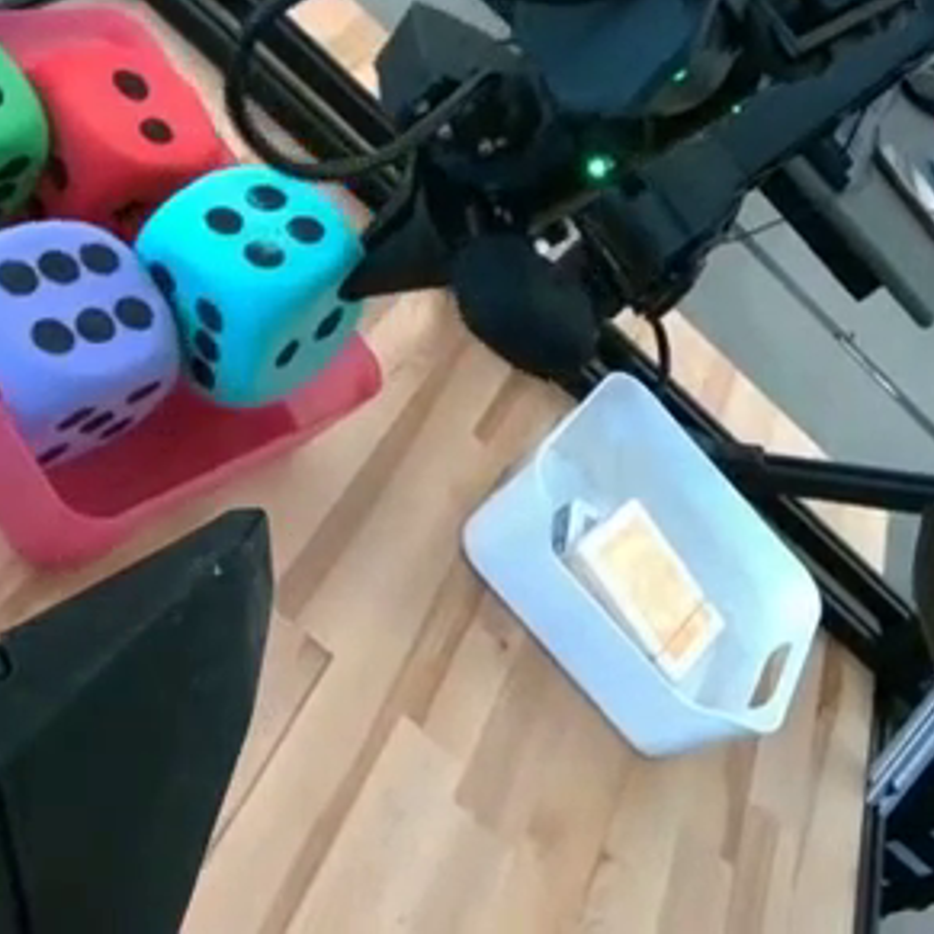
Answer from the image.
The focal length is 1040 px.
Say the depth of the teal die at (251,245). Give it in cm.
Roughly 44.5 centimetres from the viewpoint.

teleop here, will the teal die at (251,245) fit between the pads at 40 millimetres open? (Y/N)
N.

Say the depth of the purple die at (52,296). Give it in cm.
Approximately 41.6 centimetres.

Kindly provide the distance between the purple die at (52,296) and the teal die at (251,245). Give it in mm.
Estimated: 82 millimetres.

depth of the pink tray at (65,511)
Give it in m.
Somewhere near 0.403 metres.

